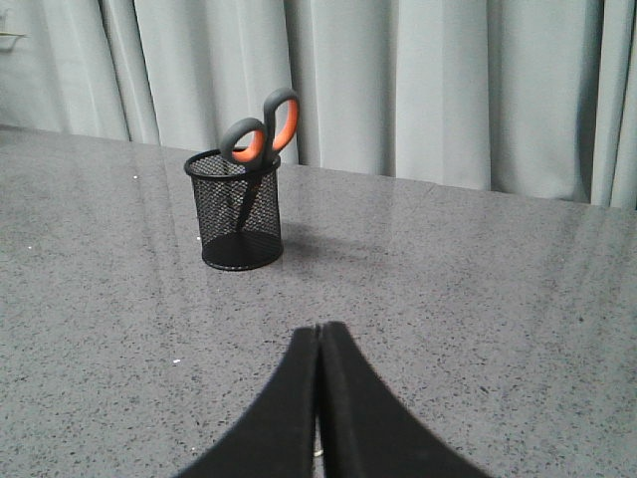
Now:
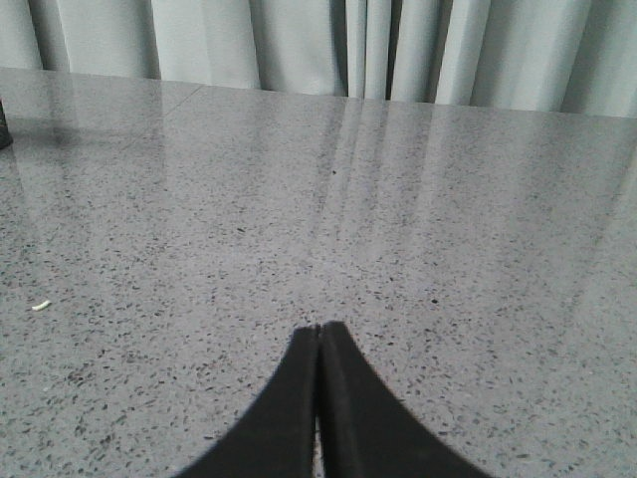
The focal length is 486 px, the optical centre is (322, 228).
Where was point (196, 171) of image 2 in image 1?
[435, 303]
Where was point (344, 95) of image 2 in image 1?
[585, 200]
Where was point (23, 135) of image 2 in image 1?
[290, 244]
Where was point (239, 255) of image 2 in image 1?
[484, 426]
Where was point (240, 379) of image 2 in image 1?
out of view
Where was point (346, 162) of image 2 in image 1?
[594, 306]
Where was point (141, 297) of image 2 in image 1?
hidden
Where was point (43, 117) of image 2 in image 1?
[303, 222]
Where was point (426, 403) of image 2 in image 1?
out of view
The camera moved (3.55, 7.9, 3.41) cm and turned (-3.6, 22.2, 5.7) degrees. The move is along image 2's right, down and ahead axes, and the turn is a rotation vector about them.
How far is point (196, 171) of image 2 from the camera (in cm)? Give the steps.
In image 1: (435, 303)
Lens distortion: small
Corrected for the turn = (435, 303) rotated by (3.6, -22.2, -5.7) degrees = (249, 269)
Shift in y = 269 - 171 = 98 px
Pixels from centre = 269 - 228 = 41 px
Depth = (focal length * move down - pixels from centre * move ahead) / shift = (486 * 7.9 - 41 * 3.41) / 98 = (3839.4 - 139.81) / 98 = 3699.59 / 98 = 37.8 cm
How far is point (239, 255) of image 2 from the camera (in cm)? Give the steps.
In image 1: (484, 426)
Lens distortion: small
Corrected for the turn = (484, 426) rotated by (3.6, -22.2, -5.7) degrees = (305, 375)
Shift in y = 375 - 255 = 120 px
Pixels from centre = 375 - 228 = 147 px
Depth = (focal length * move down - pixels from centre * move ahead) / shift = (486 * 7.9 - 147 * 3.41) / 120 = (3839.4 - 501.27) / 120 = 3338.13 / 120 = 27.8 cm
